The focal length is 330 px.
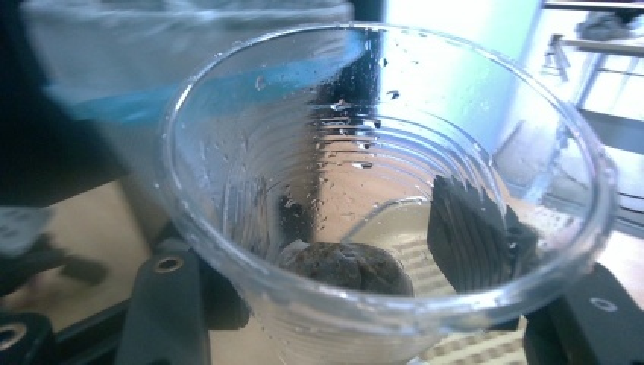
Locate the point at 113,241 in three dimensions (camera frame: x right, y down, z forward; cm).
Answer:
(-27.0, 7.6, 42.5)

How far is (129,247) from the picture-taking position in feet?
1.364

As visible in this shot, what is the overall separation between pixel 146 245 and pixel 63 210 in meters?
0.172

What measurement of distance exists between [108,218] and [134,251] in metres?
0.095

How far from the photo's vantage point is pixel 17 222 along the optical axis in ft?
1.018

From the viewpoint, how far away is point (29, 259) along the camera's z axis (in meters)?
0.306

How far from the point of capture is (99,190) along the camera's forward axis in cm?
52.3

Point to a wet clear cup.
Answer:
(380, 189)

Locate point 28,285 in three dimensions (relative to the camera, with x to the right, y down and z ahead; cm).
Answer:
(-32.4, 11.4, 36.2)

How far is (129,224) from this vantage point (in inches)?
17.88

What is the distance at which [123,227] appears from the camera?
0.448 metres

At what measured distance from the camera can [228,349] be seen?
0.295 metres

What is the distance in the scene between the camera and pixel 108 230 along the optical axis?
441 millimetres

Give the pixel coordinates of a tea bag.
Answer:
(345, 266)
